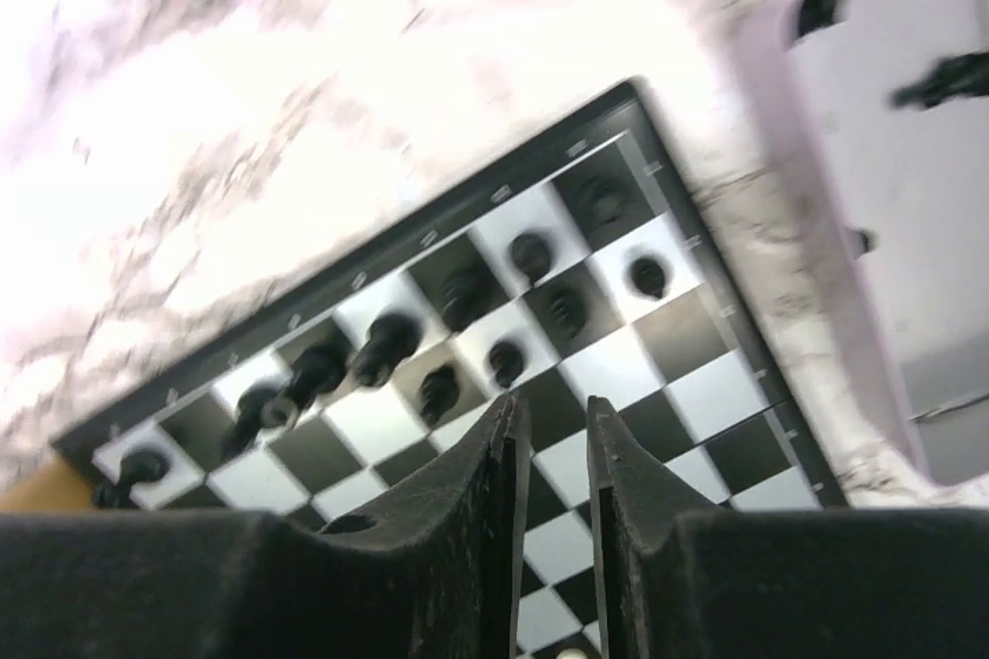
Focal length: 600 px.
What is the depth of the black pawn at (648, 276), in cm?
23.2
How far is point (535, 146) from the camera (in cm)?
21.1
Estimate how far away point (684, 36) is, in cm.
21.4
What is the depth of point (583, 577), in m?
0.28
